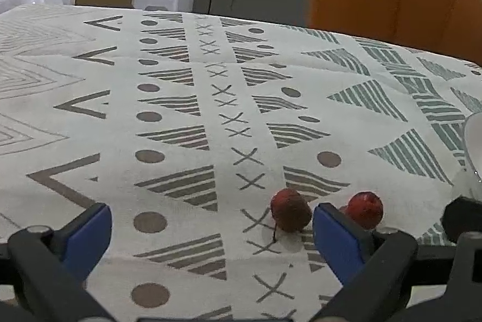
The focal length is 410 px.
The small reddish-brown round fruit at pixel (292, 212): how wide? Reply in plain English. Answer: About 2.2 cm, judging by the image.
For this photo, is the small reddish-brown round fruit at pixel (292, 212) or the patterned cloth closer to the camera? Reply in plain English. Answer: It's the small reddish-brown round fruit.
